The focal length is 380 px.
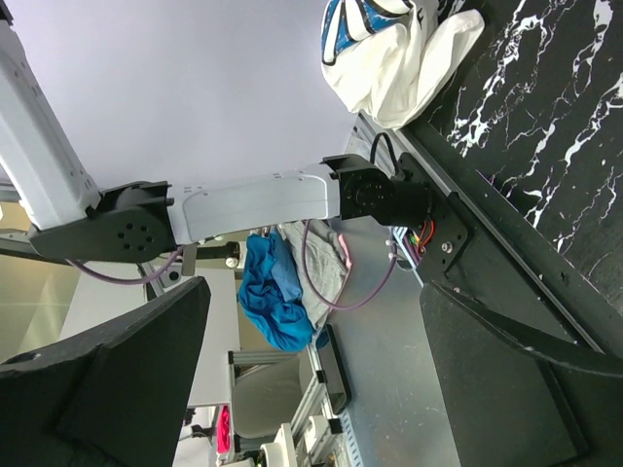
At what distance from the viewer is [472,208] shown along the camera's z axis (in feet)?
1.497

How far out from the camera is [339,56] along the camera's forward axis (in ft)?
1.895

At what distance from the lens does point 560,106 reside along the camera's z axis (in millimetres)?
352

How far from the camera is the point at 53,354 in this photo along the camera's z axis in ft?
0.241

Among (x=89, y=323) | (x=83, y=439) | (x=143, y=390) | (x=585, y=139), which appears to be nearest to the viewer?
(x=83, y=439)

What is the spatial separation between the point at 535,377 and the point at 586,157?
0.335 m

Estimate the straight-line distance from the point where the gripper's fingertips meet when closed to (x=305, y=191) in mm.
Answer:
303

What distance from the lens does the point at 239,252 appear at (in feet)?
4.688

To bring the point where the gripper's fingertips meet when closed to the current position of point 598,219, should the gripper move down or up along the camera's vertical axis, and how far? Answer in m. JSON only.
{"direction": "up", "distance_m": 0.035}

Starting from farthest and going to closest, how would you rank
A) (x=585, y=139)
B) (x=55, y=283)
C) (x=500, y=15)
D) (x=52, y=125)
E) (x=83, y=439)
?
(x=55, y=283) → (x=500, y=15) → (x=52, y=125) → (x=585, y=139) → (x=83, y=439)

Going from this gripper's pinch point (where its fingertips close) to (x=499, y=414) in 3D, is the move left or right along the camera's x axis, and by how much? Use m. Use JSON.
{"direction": "right", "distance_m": 0.043}

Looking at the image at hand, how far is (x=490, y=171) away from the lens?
16.87 inches

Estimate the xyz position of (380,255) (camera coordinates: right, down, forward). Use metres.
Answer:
(0.109, 0.030, 0.644)

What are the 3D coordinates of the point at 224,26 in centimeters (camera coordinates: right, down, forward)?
(-14.3, -33.2, 59.6)

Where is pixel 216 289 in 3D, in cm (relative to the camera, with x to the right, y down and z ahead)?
(-69.3, 36.4, 267.6)

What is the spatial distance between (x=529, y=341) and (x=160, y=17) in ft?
2.175

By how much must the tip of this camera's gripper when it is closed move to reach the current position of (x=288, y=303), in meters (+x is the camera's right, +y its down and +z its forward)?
(-0.060, 0.133, 0.737)

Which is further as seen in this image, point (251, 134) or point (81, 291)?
point (81, 291)

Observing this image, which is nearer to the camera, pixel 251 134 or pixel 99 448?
pixel 99 448

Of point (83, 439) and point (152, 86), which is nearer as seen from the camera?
point (83, 439)

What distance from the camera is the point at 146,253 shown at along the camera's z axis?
0.412 m

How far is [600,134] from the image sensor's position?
316 millimetres

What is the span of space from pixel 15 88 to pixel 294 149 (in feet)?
1.671

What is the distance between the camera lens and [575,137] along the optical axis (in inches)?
13.23

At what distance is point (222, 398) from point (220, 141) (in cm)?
190.2

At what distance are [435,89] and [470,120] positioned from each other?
7.9cm

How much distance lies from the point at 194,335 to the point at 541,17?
0.443 meters
